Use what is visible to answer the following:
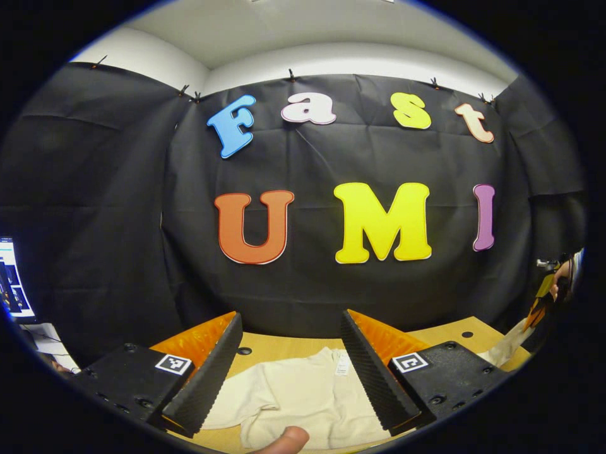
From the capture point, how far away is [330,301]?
0.648 m

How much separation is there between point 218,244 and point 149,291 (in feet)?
1.321

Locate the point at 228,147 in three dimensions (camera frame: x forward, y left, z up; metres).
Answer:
(0.754, 0.312, 0.383)

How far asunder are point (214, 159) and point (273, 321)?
2.599ft

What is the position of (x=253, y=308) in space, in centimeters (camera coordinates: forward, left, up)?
(69.0, 18.5, -35.1)

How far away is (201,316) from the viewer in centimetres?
74.9

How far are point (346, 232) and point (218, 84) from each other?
1.149 meters

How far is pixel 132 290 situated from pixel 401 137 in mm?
1256

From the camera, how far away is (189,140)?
0.763 m

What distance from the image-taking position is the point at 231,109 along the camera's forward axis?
0.746 m

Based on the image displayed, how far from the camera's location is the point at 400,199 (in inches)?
24.19

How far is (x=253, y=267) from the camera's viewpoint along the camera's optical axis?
700 millimetres

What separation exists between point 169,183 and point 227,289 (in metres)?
0.584

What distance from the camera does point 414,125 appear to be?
0.621m

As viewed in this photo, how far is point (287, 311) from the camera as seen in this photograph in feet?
2.197

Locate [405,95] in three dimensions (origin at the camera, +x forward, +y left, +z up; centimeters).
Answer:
(61.5, -45.5, 65.1)

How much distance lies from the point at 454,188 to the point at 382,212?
339mm

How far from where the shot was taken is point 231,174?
752 mm
